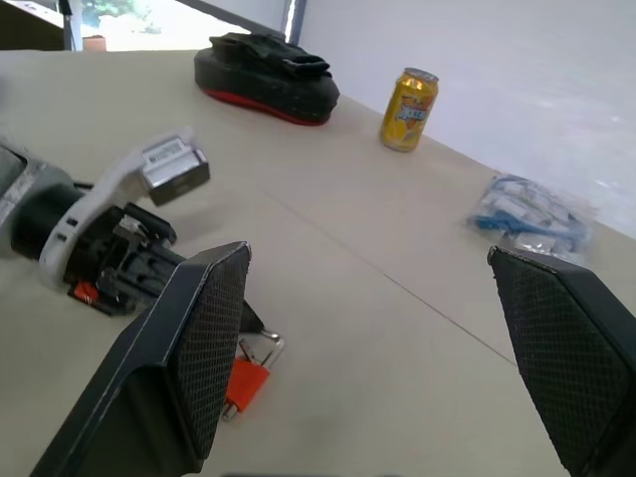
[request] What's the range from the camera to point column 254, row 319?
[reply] Depth: 271 millimetres.
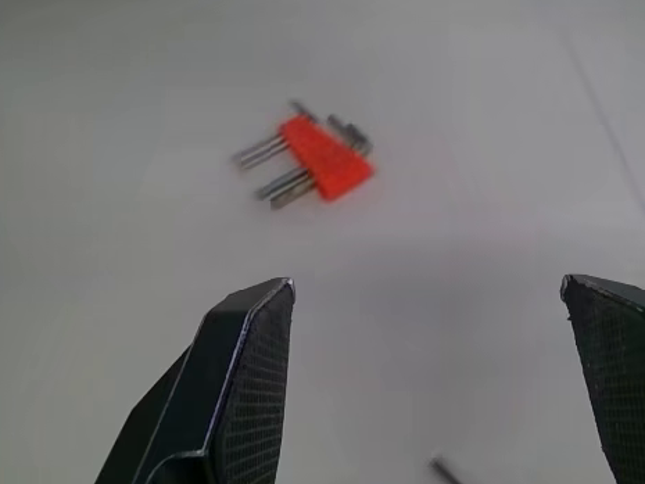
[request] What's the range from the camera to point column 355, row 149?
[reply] Depth: 298 millimetres.
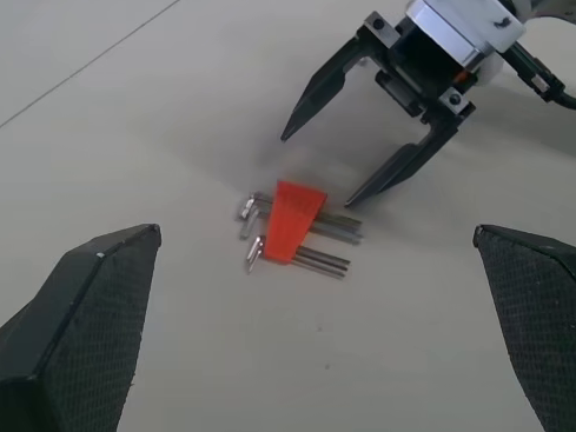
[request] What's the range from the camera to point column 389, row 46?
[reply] Depth: 236 millimetres.
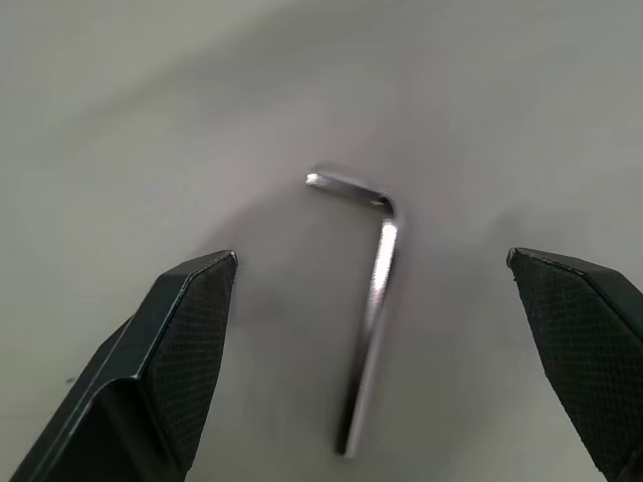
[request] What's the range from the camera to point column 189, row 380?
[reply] Depth: 70 millimetres.
